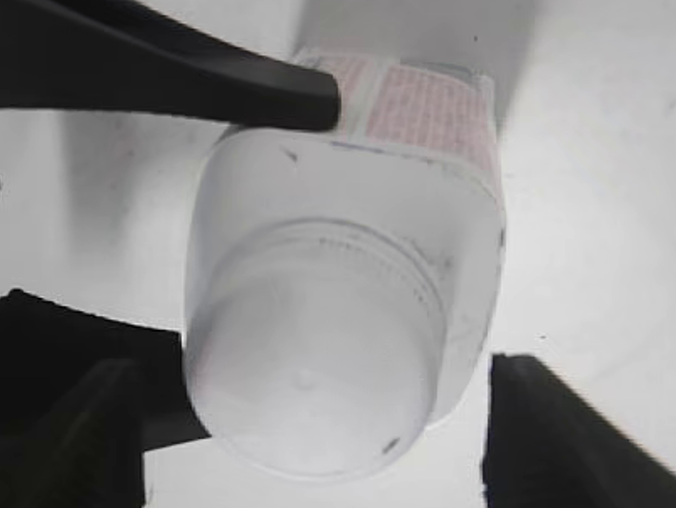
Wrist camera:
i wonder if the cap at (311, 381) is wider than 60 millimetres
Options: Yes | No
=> No
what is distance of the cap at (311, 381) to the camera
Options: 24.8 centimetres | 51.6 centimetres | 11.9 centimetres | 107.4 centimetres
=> 11.9 centimetres
